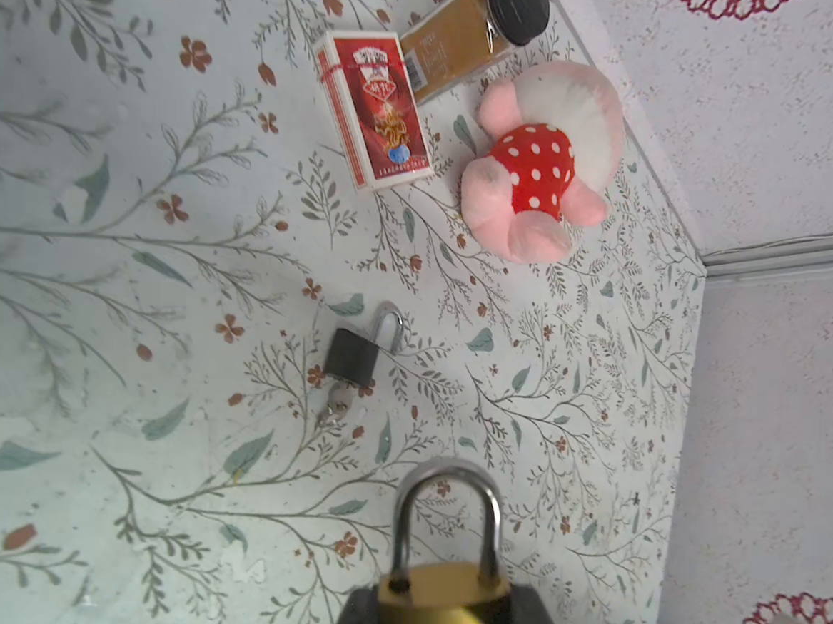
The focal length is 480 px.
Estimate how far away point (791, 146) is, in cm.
61.1
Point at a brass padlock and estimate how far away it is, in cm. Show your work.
Pixel: (442, 604)
Opposite edges: (378, 589), (509, 589)
Size in pixels = 509 - 378 = 131 px
Actual size ≈ 2.5 cm
Distance from the camera = focal length · actual size / size in pixels = 480 · 2.5 / 131 = 9.2 cm
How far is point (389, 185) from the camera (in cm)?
31.6
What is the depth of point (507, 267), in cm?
42.8
